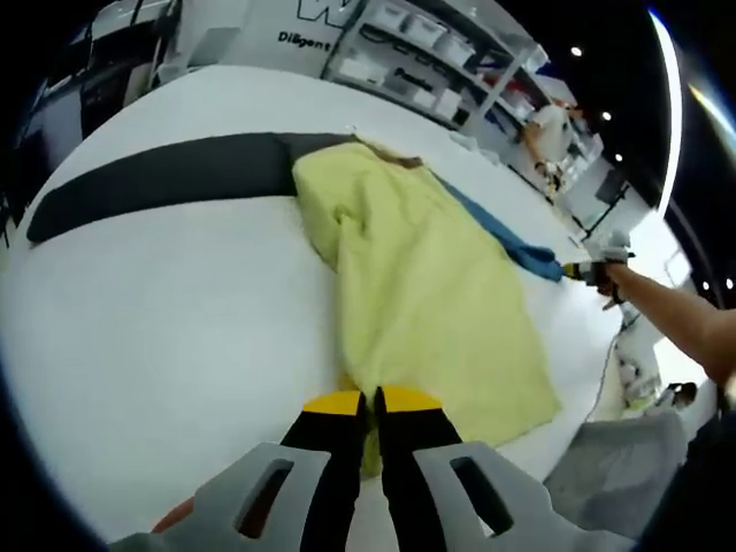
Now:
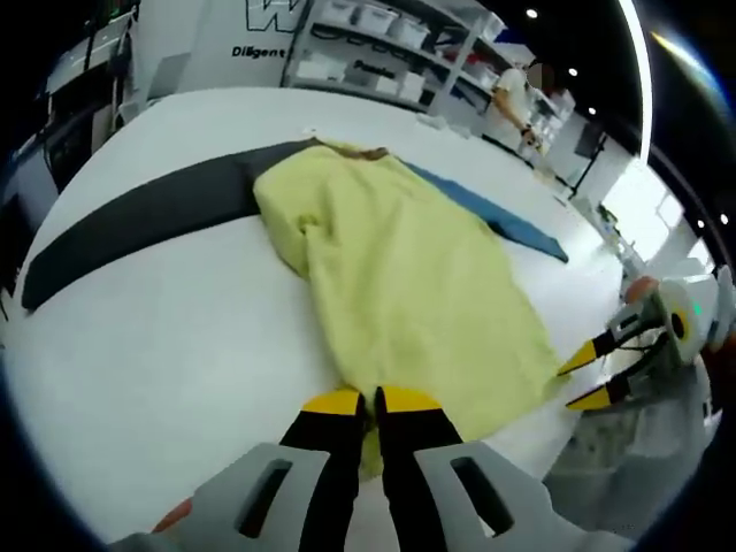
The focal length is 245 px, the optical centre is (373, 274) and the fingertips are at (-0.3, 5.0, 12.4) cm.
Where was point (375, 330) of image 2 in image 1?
[389, 332]
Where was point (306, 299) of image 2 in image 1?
[329, 290]
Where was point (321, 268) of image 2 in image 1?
[350, 261]
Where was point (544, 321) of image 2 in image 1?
[546, 351]
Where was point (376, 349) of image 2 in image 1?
[386, 350]
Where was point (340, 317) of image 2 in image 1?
[359, 314]
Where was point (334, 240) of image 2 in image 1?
[366, 236]
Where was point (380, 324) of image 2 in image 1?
[394, 327]
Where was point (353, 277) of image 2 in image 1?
[378, 276]
